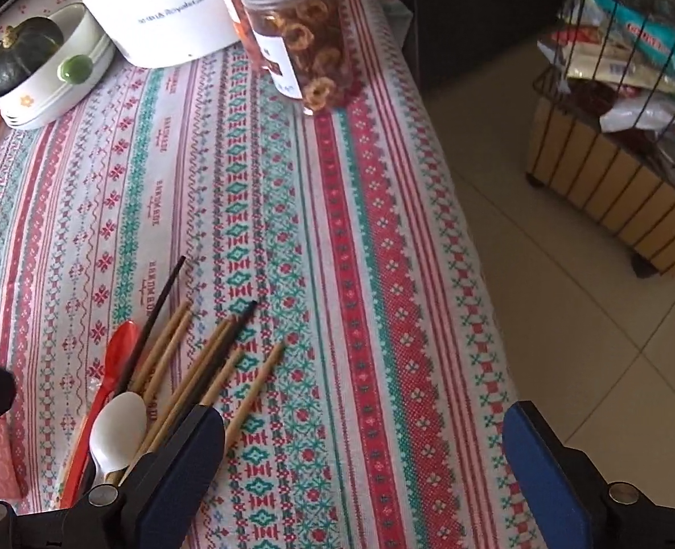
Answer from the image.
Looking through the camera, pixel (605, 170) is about 0.439m away.
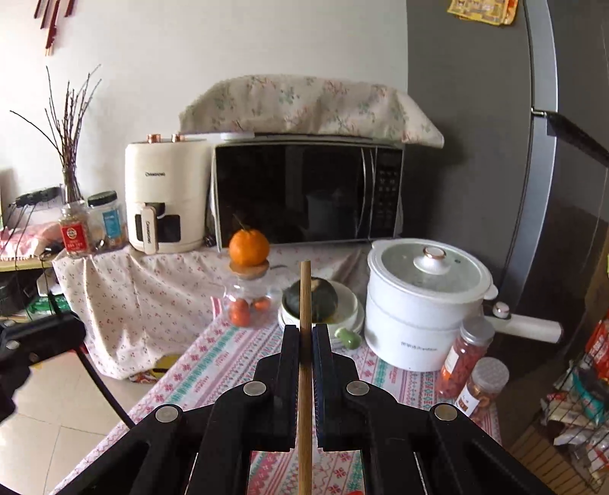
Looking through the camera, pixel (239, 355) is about 0.511m away.
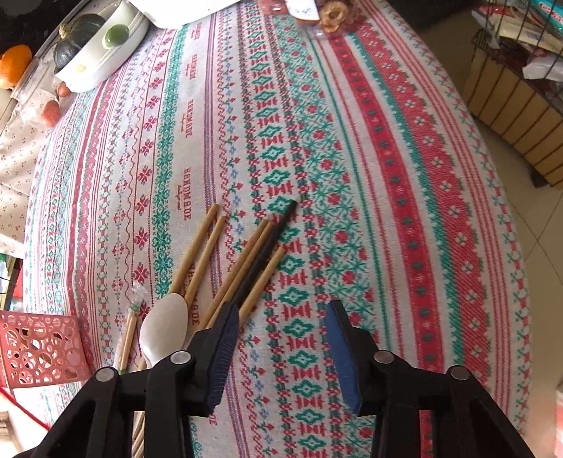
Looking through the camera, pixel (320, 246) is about 0.143m away.
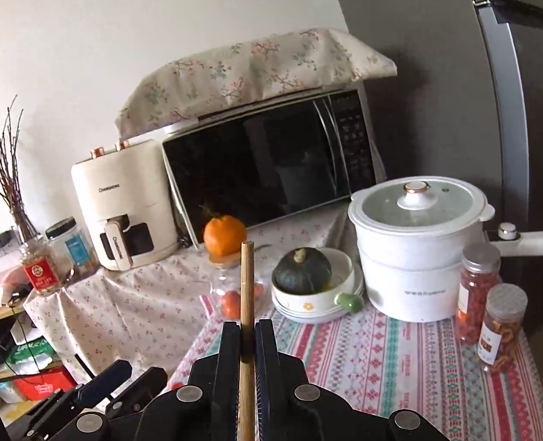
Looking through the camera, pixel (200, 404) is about 0.069m away.
